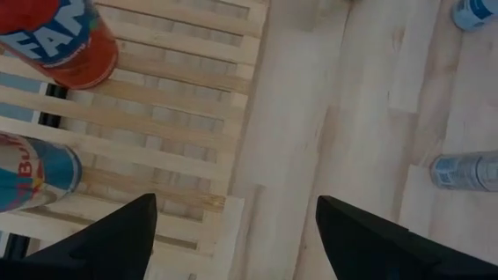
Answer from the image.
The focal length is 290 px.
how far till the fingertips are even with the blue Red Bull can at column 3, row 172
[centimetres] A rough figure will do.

4

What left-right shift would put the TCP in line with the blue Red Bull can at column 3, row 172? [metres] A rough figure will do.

left by 0.13

